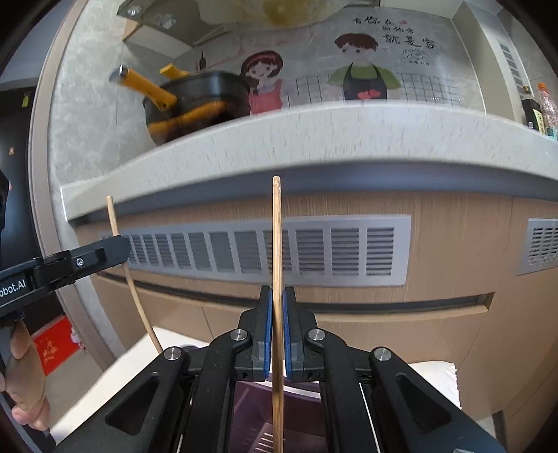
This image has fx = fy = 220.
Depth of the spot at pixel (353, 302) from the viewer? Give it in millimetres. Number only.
235
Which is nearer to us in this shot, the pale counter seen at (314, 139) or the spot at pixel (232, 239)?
pale counter seen at (314, 139)
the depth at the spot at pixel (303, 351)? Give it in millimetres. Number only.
76
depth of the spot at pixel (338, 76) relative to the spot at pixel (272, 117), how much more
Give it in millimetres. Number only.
423
